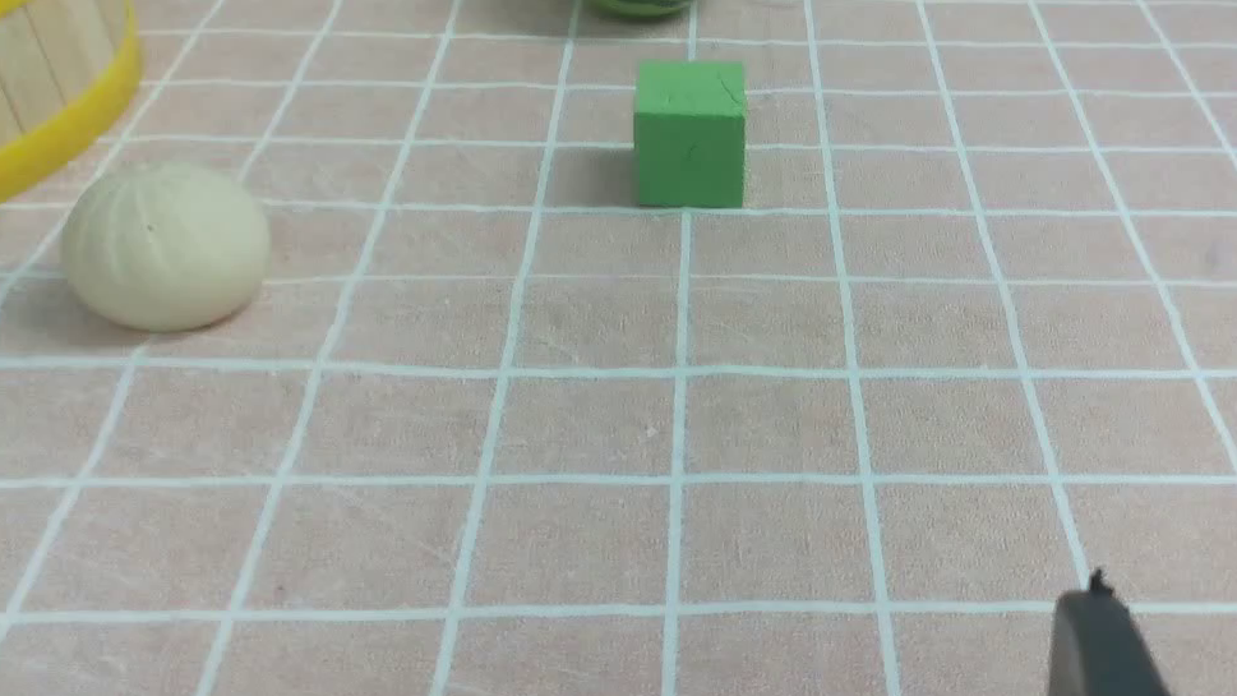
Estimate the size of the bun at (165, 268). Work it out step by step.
True span ≈ 4.6 cm
Endpoints: (165, 161), (165, 332)
Span in the image = 332 - 161 = 171 px
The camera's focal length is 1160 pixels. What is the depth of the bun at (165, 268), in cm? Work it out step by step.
Distance = focal length × true span / span in the image = 1160 × 4.6 / 171 = 31.2 cm
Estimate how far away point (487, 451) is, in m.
0.294
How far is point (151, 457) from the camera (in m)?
0.290
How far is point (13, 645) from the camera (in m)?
0.251
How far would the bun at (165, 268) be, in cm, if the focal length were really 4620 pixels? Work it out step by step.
Distance = focal length × true span / span in the image = 4620 × 4.6 / 171 = 124.3 cm
